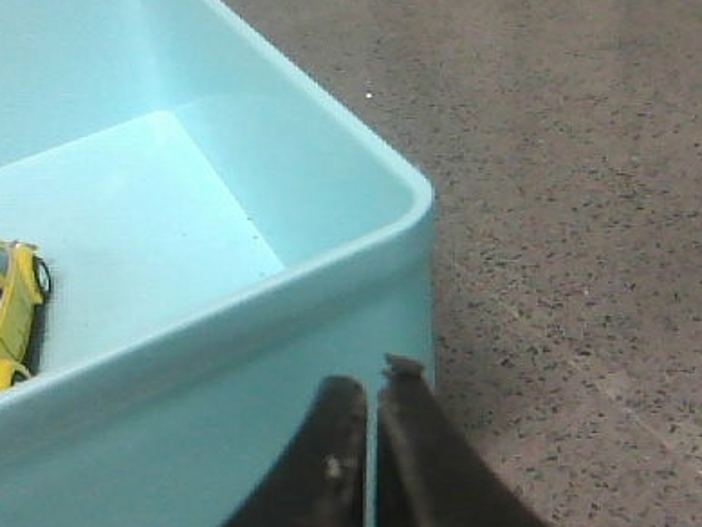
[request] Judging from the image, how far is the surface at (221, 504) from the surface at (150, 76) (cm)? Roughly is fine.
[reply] 29 cm.
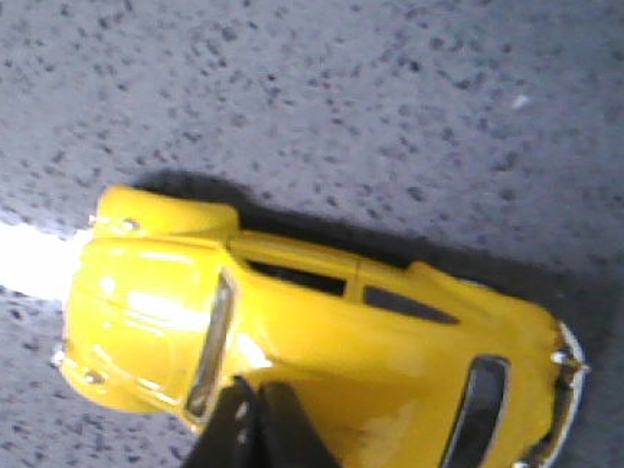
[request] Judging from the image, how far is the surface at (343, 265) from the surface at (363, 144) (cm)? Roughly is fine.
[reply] 3 cm.
